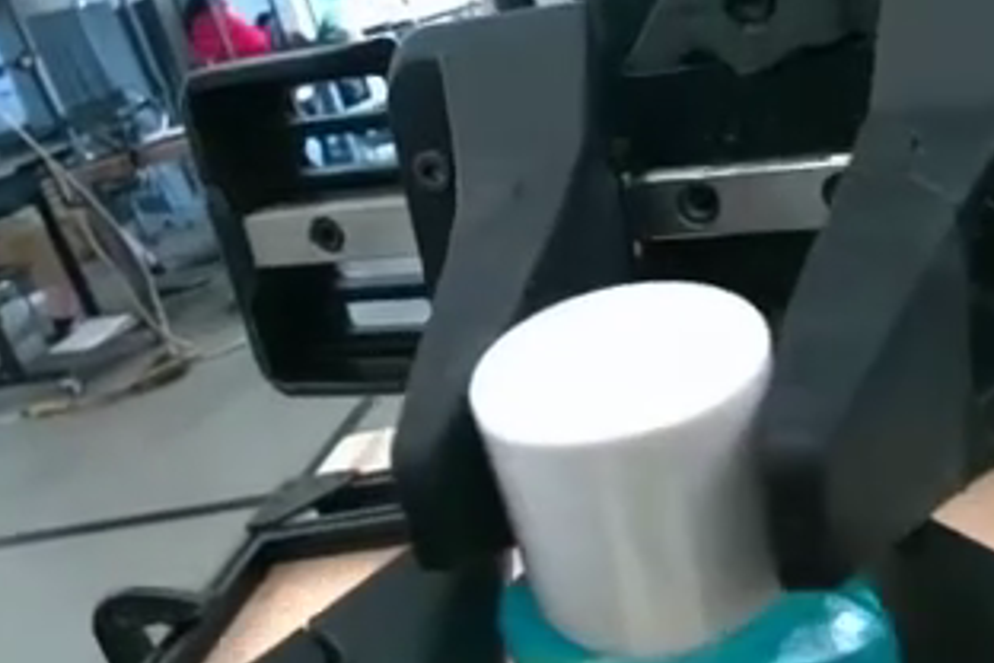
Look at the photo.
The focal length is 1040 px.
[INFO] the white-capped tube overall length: 29 mm.
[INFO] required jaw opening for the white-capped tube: 18 mm.
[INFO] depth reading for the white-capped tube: 75 mm.
